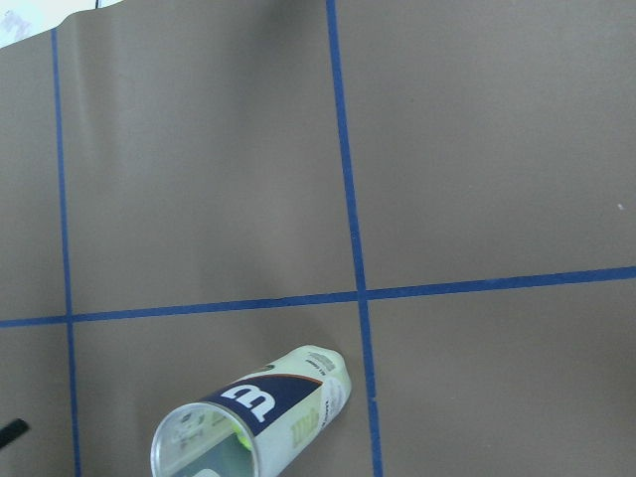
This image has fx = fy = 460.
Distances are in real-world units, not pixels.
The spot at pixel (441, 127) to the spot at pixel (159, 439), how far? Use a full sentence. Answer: The segment joining the spot at pixel (441, 127) and the spot at pixel (159, 439) has a length of 359 millimetres.
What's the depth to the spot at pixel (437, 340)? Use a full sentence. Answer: As far as I can tell, the spot at pixel (437, 340) is 440 millimetres from the camera.
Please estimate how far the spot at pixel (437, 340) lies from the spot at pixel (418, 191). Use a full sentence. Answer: The segment joining the spot at pixel (437, 340) and the spot at pixel (418, 191) has a length of 145 millimetres.
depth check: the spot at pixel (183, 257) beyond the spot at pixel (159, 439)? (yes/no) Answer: Yes
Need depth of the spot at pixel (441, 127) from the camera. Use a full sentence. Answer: Relative to the camera, the spot at pixel (441, 127) sits at a depth of 445 millimetres.
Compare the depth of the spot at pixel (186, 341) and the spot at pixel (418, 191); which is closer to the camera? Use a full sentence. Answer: Measured from the camera, the closer of the spot at pixel (186, 341) and the spot at pixel (418, 191) is the spot at pixel (418, 191).
